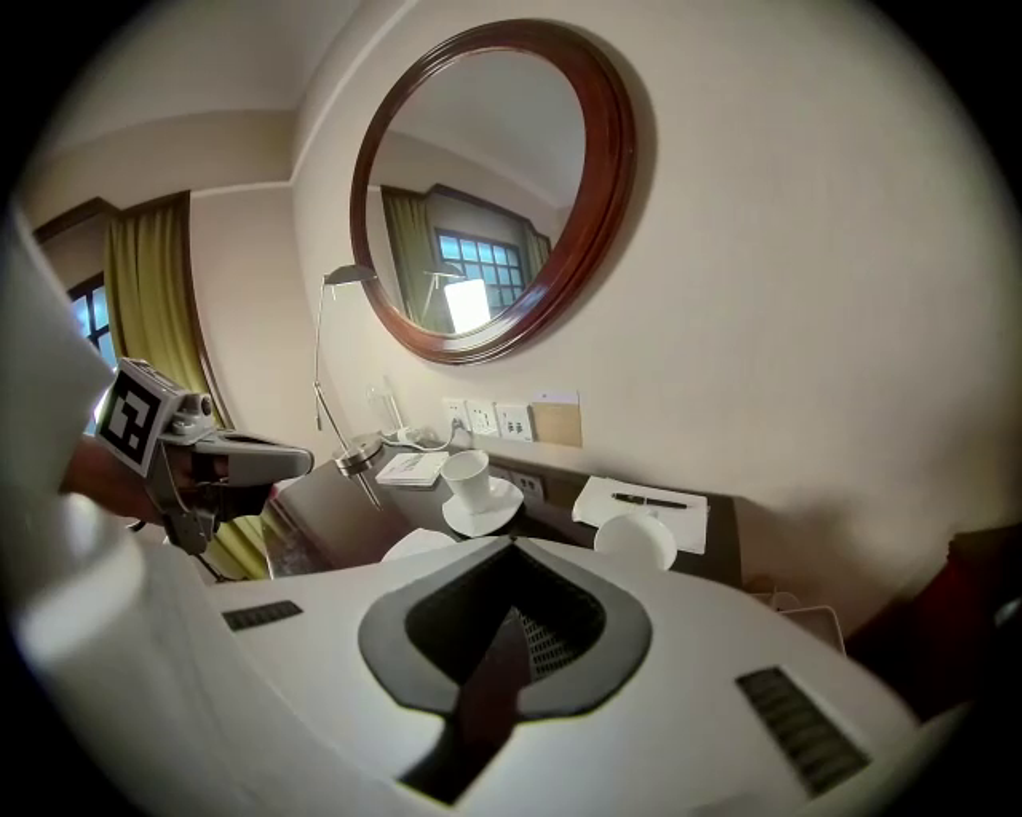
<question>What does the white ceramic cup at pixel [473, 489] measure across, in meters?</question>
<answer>0.069 meters.</answer>
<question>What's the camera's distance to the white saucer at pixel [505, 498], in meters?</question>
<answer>0.429 meters.</answer>
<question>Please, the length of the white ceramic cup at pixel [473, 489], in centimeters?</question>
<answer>10.7 centimeters.</answer>
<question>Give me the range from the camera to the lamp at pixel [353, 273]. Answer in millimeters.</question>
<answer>404 millimeters.</answer>
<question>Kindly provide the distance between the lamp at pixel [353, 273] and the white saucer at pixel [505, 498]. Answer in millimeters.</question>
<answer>548 millimeters.</answer>
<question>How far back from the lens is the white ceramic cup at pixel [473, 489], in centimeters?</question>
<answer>36.8 centimeters.</answer>
